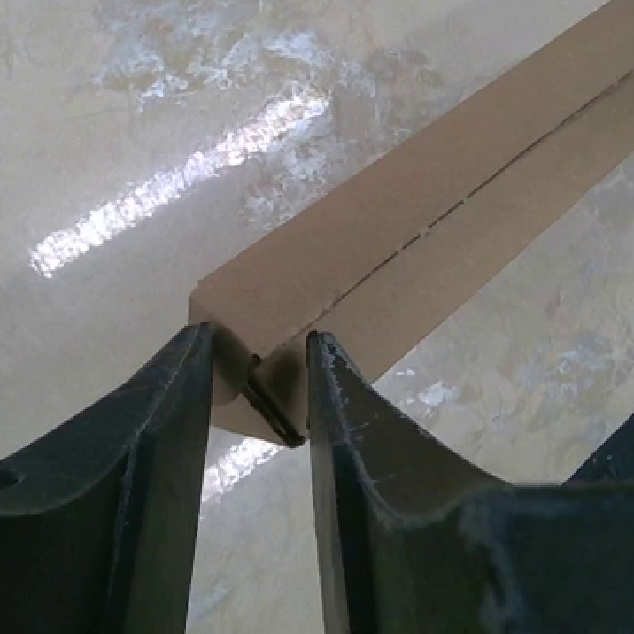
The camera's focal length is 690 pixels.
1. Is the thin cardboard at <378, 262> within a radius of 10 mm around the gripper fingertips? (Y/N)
N
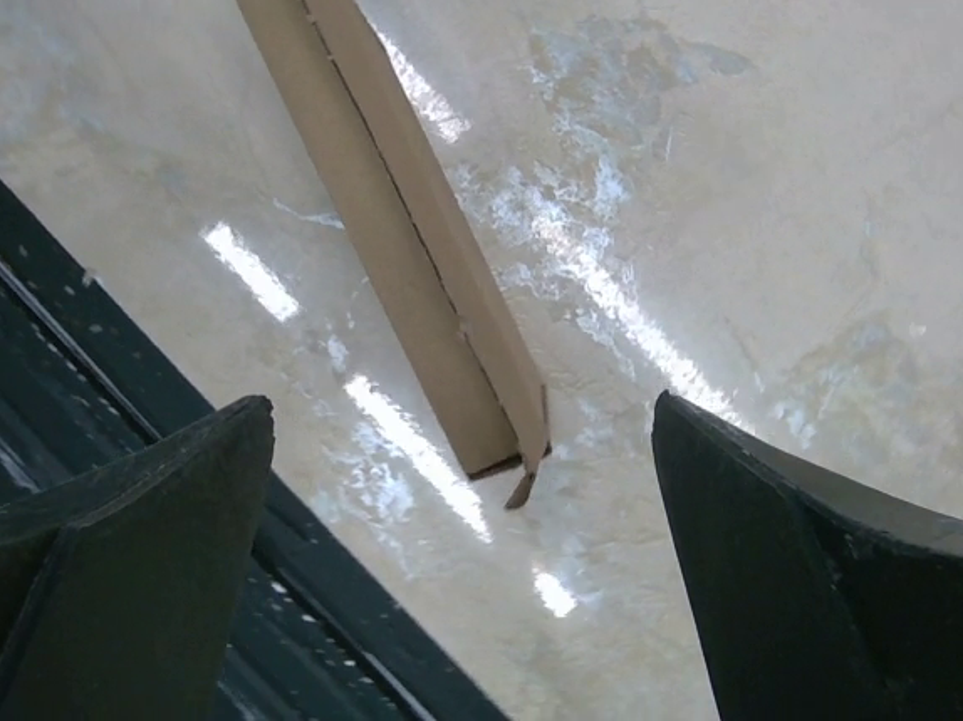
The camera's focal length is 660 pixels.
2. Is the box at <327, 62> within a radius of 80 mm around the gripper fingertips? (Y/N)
N
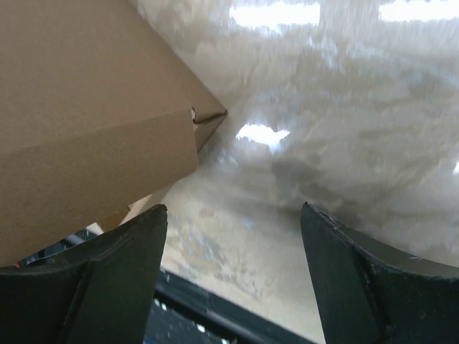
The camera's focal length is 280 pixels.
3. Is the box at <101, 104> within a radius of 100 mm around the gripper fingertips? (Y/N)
Y
